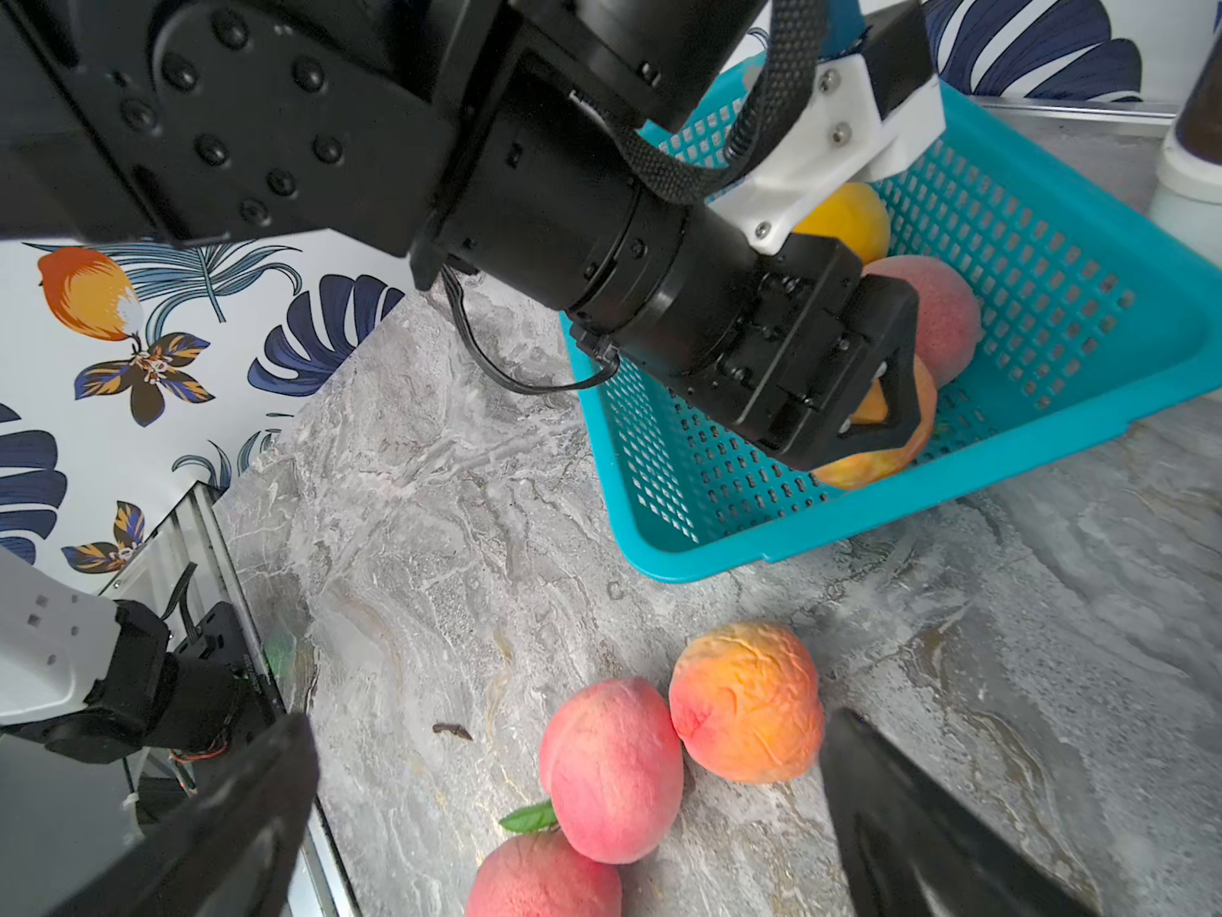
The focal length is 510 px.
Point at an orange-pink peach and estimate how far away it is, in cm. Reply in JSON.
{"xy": [743, 704], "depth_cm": 23.3}
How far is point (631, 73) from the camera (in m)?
0.119
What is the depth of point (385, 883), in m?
0.327
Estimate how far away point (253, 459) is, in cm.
67.7
